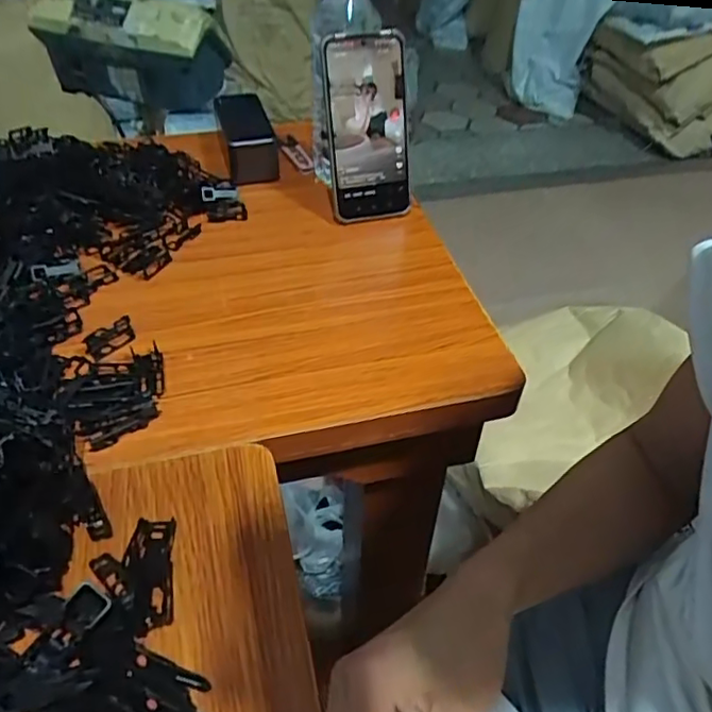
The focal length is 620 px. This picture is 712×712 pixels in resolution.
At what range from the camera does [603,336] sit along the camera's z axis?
39.76 inches

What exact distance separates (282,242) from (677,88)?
1.713 meters

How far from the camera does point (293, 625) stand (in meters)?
0.340

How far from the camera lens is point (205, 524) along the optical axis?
375mm

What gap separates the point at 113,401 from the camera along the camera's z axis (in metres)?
0.418

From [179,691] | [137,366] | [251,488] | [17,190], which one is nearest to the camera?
[179,691]

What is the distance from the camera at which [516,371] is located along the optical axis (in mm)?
475

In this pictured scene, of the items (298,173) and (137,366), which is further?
(298,173)

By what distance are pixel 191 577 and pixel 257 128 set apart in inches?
26.29

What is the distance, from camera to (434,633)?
10.64 inches

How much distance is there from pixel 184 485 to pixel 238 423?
0.058m

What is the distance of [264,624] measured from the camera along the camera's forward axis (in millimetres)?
337

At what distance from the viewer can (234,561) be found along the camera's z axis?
1.182ft

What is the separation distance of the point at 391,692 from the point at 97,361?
0.333 meters

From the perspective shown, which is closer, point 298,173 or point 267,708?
point 267,708

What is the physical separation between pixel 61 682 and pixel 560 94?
2.329 m

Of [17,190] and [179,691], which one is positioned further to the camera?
[17,190]

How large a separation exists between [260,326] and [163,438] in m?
0.127

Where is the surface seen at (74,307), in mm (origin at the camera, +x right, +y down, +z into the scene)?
(-230, -40, 505)

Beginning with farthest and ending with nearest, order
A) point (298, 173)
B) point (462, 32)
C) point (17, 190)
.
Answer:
point (462, 32) → point (298, 173) → point (17, 190)

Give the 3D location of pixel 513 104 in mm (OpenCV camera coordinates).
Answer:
(559, -891, 2184)

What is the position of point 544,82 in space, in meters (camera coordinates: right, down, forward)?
(0.655, -0.950, 2.140)

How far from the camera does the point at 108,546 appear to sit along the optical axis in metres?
0.361
